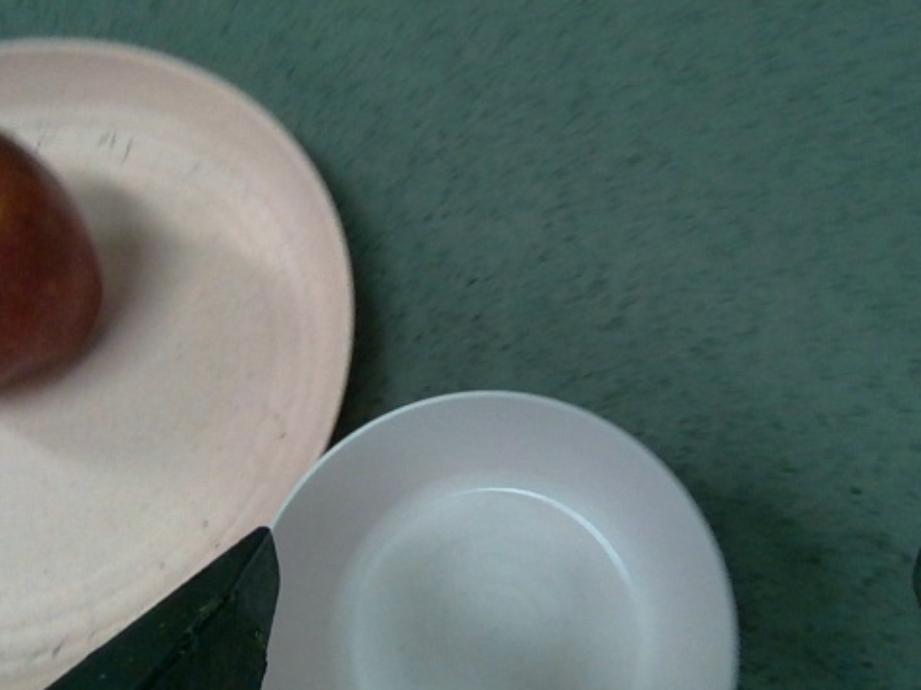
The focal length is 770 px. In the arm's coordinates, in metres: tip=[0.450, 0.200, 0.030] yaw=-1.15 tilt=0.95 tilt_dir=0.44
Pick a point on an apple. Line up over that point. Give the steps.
Apple: pixel (2, 275)
Spot straight below the gripper: (553, 641)
Error right in the image ≈ -0.143 m
Error up in the image ≈ 0.082 m
Image right, in the arm's axes = (cos(yaw), sin(yaw)) = (cos(-1.15), sin(-1.15)) = (0.408, -0.913)
Image up, in the arm's axes = (-sin(yaw), cos(yaw)) = (0.913, 0.408)
Move = error right * image right + error up * image up = -0.143 * (0.408, -0.913) + 0.082 * (0.913, 0.408) = (0.017, 0.164) m
Target = tip + move = (0.450, 0.200) + (0.017, 0.164) = (0.467, 0.364) m
Length of the move = sqrt(0.017^2 + 0.164^2) = 0.165 m
Lined up already (within 0.02 m)? 0.165 >= 0.02, so no
